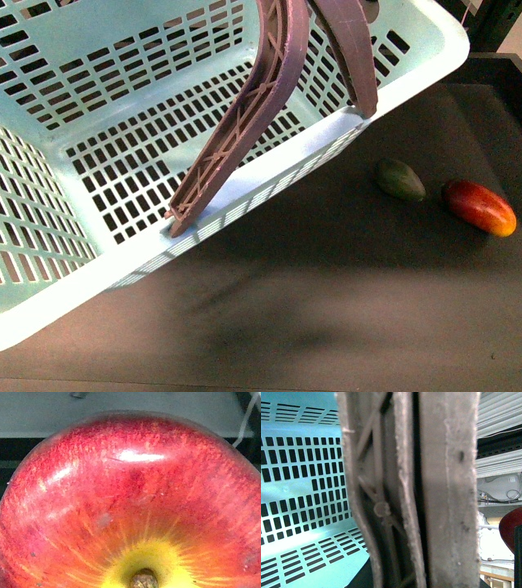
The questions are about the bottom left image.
Current distance from fingertips to the red apple seen at (143, 540), in centimetres? Leave out the unit. 4.2
